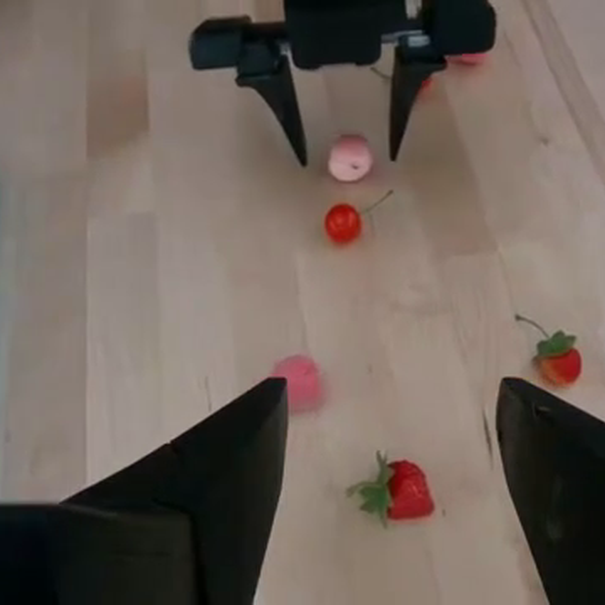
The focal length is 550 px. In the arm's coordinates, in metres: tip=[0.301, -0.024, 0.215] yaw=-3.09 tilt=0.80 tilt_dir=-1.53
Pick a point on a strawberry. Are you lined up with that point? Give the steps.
Strawberry: at (399, 501)
Where the gripper would land, going straight down: (361, 512)
Offset right in the picture: about 0.020 m
Offset up in the picture: about 0.003 m
Picture right, in the arm's axes = (cos(yaw), sin(yaw)) = (cos(-3.09), sin(-3.09)) = (-0.999, -0.052)
Picture up, in the arm's axes = (-sin(yaw), cos(yaw)) = (0.052, -0.999)
Move = offset right * picture right + offset up * picture up = 0.020 * (-0.999, -0.052) + 0.003 * (0.052, -0.999) = (-0.020, -0.004) m
New position = tip + move = (0.301, -0.024) + (-0.020, -0.004) = (0.281, -0.028) m
Distance to move = sqrt((-0.020)^2 + (-0.004)^2) = 0.02040 m
Lined up (within 0.02 m)? 0.02040 >= 0.02, so no
